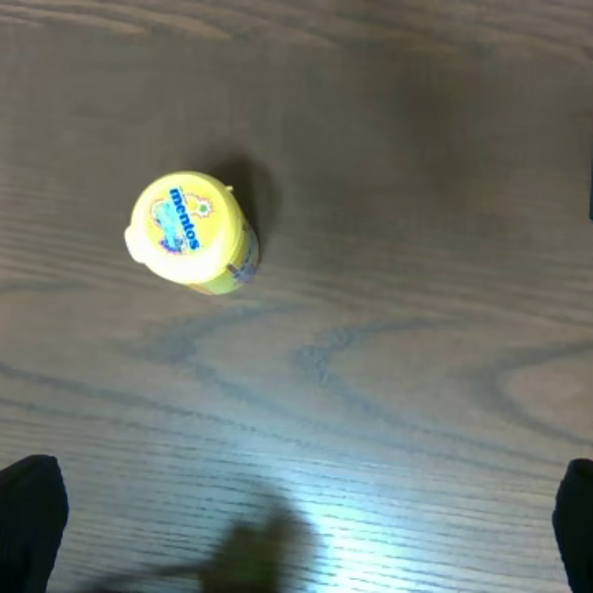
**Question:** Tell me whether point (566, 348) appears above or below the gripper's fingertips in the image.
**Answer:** Point (566, 348) appears above the gripper's fingertips in the image.

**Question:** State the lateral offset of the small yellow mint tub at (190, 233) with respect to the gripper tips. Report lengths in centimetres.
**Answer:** Should be 5.6cm left.

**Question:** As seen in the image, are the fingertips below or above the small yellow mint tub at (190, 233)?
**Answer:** The fingertips appear below the small yellow mint tub at (190, 233) in the image.

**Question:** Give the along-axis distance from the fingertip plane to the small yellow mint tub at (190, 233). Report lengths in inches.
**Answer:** Something like 7.0in.

